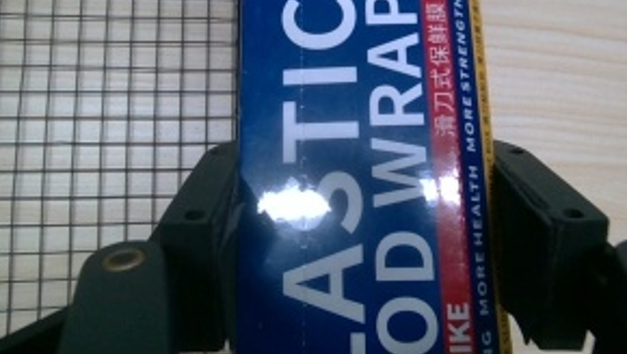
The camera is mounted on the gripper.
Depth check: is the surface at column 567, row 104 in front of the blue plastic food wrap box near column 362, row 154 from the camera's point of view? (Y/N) N.
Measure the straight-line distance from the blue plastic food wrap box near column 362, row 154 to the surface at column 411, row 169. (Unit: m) 0.009 m.
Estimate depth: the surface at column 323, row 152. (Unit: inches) 3.2 in.
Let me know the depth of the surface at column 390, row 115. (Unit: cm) 8.1 cm.
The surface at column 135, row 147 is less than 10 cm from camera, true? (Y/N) N.
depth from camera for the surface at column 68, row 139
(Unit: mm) 230 mm.
